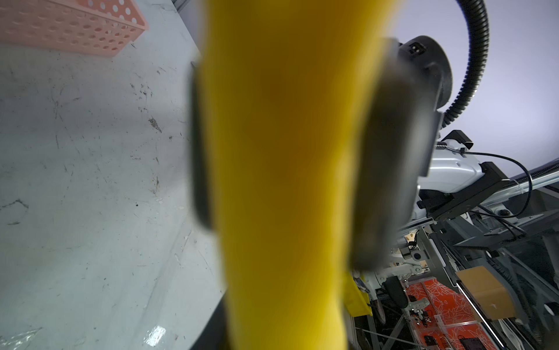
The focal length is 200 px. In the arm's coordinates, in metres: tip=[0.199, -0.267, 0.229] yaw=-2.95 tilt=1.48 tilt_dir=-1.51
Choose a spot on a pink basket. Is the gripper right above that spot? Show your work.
Pink basket: pixel (92, 27)
Going straight down, the gripper lands: below the image
Gap right in the image ≈ -0.209 m
Gap up in the image ≈ 0.267 m
Image right, in the arm's axes = (cos(yaw), sin(yaw)) = (cos(-2.95), sin(-2.95)) = (-0.982, -0.190)
Image up, in the arm's axes = (-sin(yaw), cos(yaw)) = (0.190, -0.982)
Move = gap right · image right + gap up · image up = -0.209 · (-0.982, -0.190) + 0.267 · (0.190, -0.982) = (0.256, -0.222) m
New position = tip + move = (0.199, -0.267) + (0.256, -0.222) = (0.455, -0.489) m
Distance to move = √(0.256² + (-0.222)²) = 0.339 m
Lined up (within 0.02 m)? 0.339 ≥ 0.02, so no
